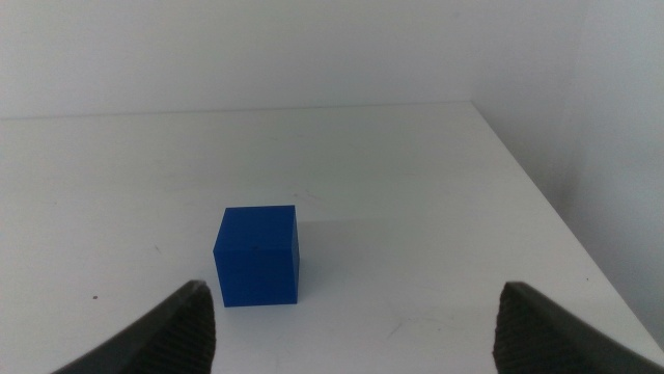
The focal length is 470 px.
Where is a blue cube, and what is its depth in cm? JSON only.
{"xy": [256, 252], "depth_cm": 29.6}
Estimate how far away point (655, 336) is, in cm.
48.5
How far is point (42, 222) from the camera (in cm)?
41.7
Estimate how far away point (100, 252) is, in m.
0.38
